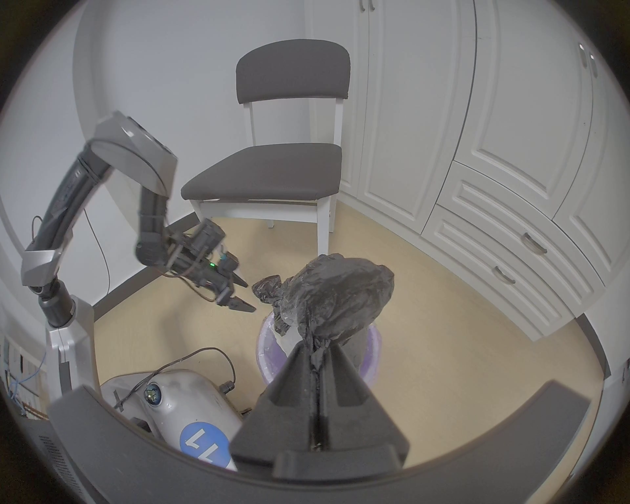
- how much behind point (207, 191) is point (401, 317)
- About 23.1 centimetres.
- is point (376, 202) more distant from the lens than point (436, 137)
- Yes.
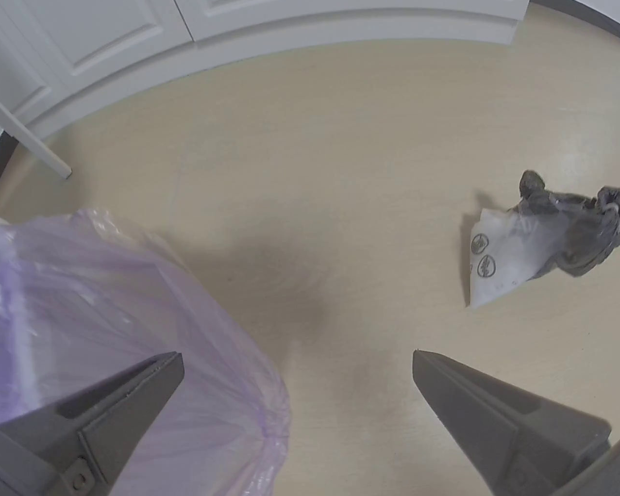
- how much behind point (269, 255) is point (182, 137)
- About 10.3 centimetres.
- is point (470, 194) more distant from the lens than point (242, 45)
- No.
